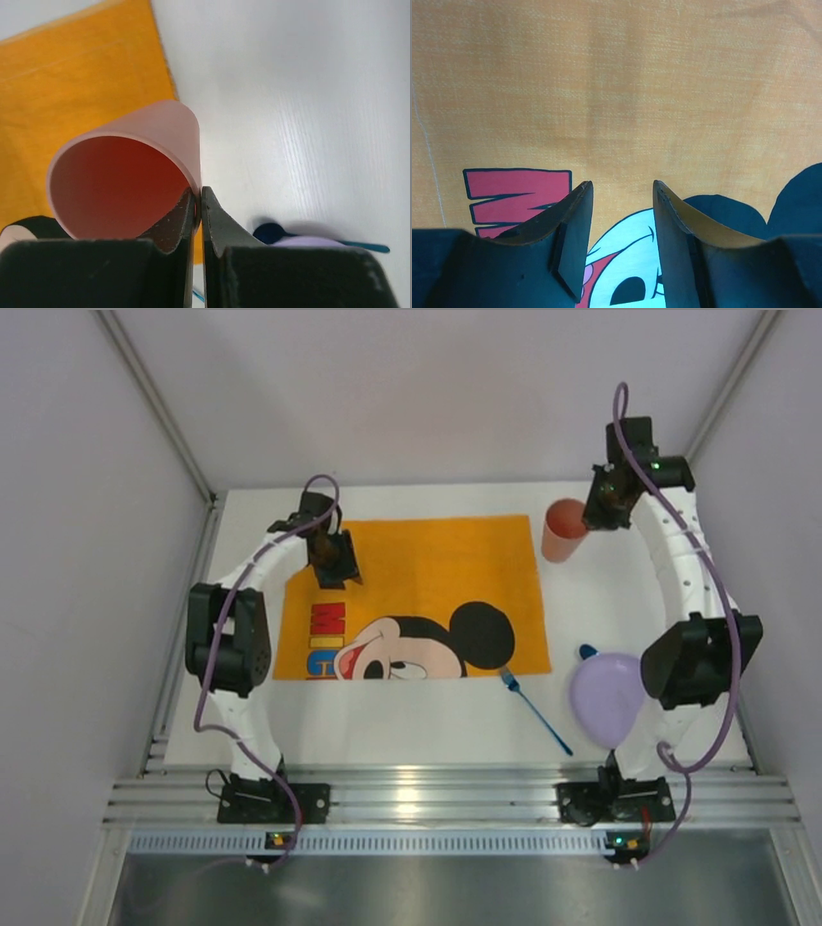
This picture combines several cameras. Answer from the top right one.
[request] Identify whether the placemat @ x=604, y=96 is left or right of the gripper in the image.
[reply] Going by the photo, left.
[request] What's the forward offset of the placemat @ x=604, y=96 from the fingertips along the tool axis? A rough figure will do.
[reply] 62 mm in the pointing direction.
